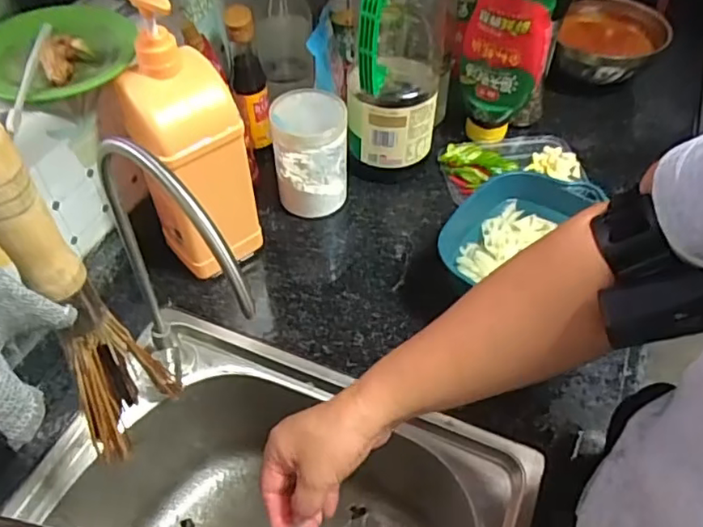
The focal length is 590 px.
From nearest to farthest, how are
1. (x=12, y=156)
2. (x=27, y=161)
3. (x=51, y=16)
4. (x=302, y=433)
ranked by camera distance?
(x=12, y=156) → (x=302, y=433) → (x=27, y=161) → (x=51, y=16)

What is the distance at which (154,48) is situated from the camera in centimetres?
50.3

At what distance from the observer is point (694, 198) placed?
310 mm

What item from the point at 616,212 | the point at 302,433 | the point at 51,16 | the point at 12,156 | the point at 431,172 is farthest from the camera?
the point at 431,172

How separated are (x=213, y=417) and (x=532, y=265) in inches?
15.62

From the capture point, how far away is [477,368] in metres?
0.381

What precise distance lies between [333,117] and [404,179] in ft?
0.424

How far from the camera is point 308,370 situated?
575 millimetres

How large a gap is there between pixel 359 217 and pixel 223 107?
0.231 metres

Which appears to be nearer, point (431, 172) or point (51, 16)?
point (51, 16)

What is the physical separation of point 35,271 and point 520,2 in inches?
22.31

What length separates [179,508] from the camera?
66.5cm

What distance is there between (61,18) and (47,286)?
0.391 metres

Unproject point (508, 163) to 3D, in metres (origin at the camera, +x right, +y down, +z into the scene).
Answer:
(0.195, -0.123, 0.754)

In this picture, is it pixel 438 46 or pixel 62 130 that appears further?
pixel 438 46

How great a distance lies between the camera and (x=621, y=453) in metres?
0.363

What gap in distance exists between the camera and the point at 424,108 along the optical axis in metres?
0.684

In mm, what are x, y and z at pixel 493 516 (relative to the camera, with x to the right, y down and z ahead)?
(120, 218, 498)

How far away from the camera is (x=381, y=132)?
694mm

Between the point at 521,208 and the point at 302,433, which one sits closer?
the point at 302,433

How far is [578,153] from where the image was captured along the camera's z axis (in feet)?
2.611

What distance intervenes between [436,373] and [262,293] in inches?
11.58

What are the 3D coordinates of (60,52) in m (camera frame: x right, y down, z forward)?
(-0.254, -0.182, 0.514)
